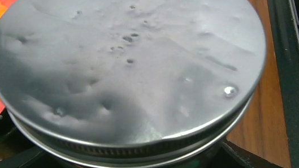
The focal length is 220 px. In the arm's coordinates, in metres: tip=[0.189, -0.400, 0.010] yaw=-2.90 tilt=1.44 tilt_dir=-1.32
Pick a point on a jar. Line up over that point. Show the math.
Jar: at (128, 62)
Where the gripper would land: (141, 134)
Offset right in the image ≈ 0.006 m, after correcting for the viewing angle (in raw pixels, the point is left of the landing spot)
Offset up in the image ≈ -0.022 m, after correcting for the viewing angle (in raw pixels, the point is above the landing spot)
Image right, in the arm's axes = (cos(yaw), sin(yaw)) = (cos(-2.90), sin(-2.90)) = (-0.971, -0.239)
Image up, in the arm's axes = (-sin(yaw), cos(yaw)) = (0.239, -0.971)
Move = offset right × image right + offset up × image up = 0.006 × (-0.971, -0.239) + (-0.022) × (0.239, -0.971) = (-0.011, 0.020) m
Target = tip + move = (0.189, -0.400) + (-0.011, 0.020) = (0.178, -0.380) m
Length of the move = √((-0.011)² + 0.020²) = 0.023 m
Lined up before the move (within 0.02 m)? 0.023 ≥ 0.02, so no
